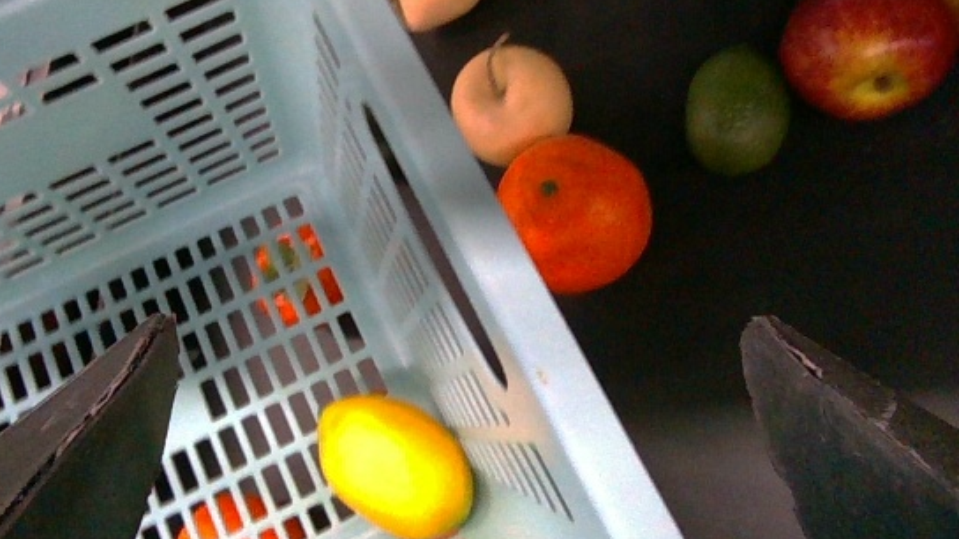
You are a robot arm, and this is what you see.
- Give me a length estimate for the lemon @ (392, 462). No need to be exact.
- 87 millimetres
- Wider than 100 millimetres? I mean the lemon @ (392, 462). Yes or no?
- No
